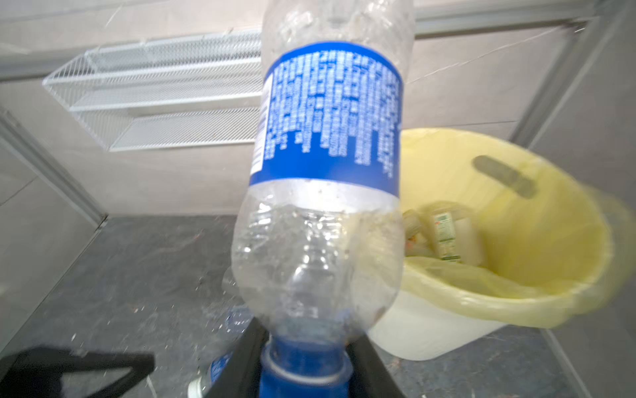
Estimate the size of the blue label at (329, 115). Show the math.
Real size ≈ 5.1 cm
Endpoints: (261, 110), (401, 121)
Apparent size = sqrt((401 - 261)^2 + (121 - 110)^2) = 140 px
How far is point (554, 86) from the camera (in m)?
0.410
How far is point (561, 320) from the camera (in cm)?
18.0
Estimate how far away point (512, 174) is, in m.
0.321
